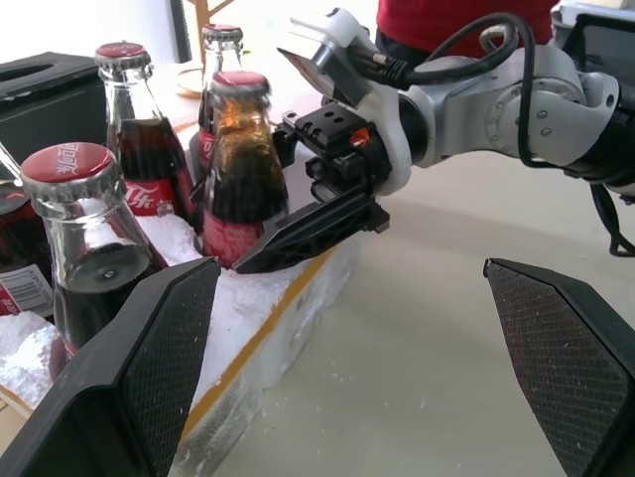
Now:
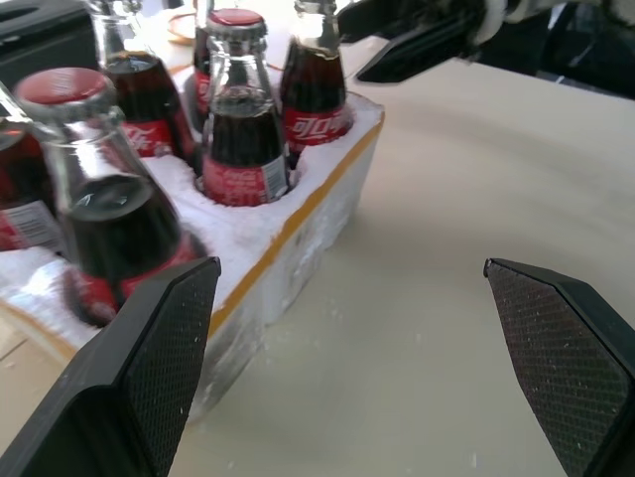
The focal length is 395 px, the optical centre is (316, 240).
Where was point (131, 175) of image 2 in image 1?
[131, 243]
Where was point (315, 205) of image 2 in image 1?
[317, 268]
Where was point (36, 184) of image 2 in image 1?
[32, 246]
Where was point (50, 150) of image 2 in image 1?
[50, 224]
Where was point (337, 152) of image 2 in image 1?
hidden
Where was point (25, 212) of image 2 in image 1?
[19, 276]
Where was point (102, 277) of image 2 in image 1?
hidden
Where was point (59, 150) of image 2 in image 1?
[59, 225]
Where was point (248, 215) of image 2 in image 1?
[249, 280]
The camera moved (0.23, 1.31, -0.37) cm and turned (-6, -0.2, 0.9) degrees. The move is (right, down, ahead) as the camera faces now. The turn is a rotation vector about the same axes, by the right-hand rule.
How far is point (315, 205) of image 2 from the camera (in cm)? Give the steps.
Match in image 1: (317, 268)
Lens distortion: small
Corrected for the turn = (317, 268) rotated by (6, 0.2, -0.9) degrees = (318, 227)
Parallax in y = 227 − 205 = 22 px
Pixels from centre = 227 − 240 = -13 px
Depth = (focal length × move down − pixels from centre × move ahead) / parallax = (395 × 1.31 − (-13) × (-0.37)) / 22 = (517.45 − 4.81) / 22 = 512.64 / 22 = 23.3 cm
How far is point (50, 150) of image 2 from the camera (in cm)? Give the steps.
Match in image 1: (50, 224)
Lens distortion: small
Corrected for the turn = (50, 224) rotated by (6, 0.2, -0.9) degrees = (49, 187)
Parallax in y = 187 − 150 = 37 px
Pixels from centre = 187 − 240 = -53 px
Depth = (focal length × move down − pixels from centre × move ahead) / parallax = (395 × 1.31 − (-53) × (-0.37)) / 37 = (517.45 − 19.61) / 37 = 497.84 / 37 = 13.5 cm
